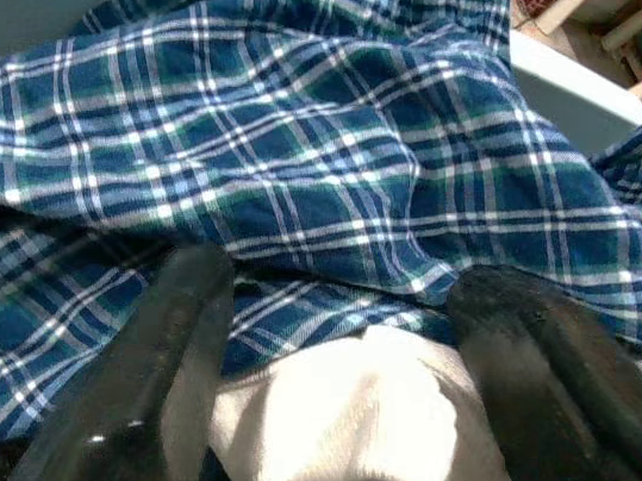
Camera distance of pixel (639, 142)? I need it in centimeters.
13.1 cm.
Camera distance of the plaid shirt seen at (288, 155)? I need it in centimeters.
11.2 cm.
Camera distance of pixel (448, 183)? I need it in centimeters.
11.5 cm.
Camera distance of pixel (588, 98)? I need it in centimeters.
23.0 cm.
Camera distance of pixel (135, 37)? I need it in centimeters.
12.8 cm.
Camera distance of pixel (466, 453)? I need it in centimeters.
8.0 cm.
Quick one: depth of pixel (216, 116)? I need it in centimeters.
11.7 cm.
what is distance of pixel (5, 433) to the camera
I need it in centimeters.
9.8 cm.
